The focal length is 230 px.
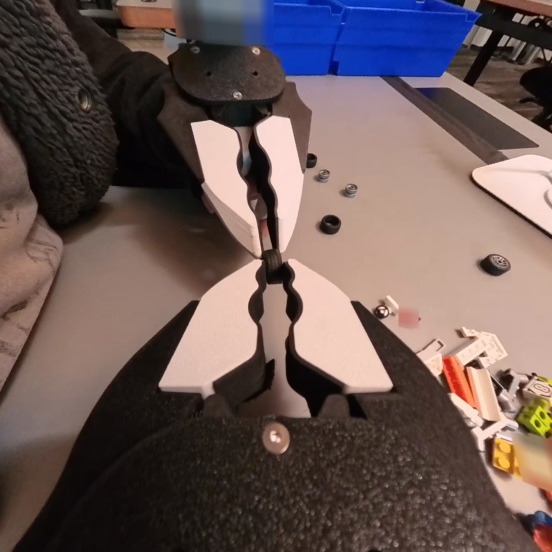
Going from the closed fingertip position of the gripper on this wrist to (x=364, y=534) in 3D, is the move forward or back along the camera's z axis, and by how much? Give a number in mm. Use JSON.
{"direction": "back", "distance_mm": 106}

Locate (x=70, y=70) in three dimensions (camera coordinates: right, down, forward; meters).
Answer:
(-0.142, -0.142, 0.160)

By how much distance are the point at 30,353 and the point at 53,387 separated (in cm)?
3.4

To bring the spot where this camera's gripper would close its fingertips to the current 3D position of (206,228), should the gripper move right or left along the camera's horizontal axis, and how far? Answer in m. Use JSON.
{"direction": "left", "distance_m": 0.072}

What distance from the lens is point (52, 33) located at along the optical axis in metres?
0.14

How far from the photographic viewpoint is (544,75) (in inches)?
57.02

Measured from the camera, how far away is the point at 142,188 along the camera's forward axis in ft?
0.88

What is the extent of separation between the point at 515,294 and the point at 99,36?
1.483ft

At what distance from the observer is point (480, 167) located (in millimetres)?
326

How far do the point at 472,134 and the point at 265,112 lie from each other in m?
0.44

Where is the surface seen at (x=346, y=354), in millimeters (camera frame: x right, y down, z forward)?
(22, 24, 72)

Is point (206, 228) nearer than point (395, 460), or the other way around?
point (395, 460)

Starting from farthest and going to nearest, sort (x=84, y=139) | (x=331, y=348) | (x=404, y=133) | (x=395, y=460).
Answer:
(x=404, y=133)
(x=84, y=139)
(x=331, y=348)
(x=395, y=460)

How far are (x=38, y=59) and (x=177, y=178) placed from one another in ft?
0.44

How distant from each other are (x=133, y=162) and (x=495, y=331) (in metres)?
0.39

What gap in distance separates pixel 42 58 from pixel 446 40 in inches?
28.08

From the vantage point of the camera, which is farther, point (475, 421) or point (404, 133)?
point (404, 133)

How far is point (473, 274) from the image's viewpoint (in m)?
0.22

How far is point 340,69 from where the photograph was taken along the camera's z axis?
508 millimetres

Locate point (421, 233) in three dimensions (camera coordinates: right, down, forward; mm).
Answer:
(159, -47, 252)

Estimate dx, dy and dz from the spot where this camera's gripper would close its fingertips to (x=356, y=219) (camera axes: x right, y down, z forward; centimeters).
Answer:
(9.0, -5.4, 11.5)

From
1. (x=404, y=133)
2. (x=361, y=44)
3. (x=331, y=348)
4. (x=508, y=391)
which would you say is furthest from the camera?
(x=361, y=44)

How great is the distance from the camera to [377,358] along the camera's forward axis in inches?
2.80

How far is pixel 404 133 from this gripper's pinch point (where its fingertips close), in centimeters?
39.1

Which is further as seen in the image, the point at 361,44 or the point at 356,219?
the point at 361,44

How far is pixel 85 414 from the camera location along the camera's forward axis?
0.473 feet

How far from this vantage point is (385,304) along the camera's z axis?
199mm
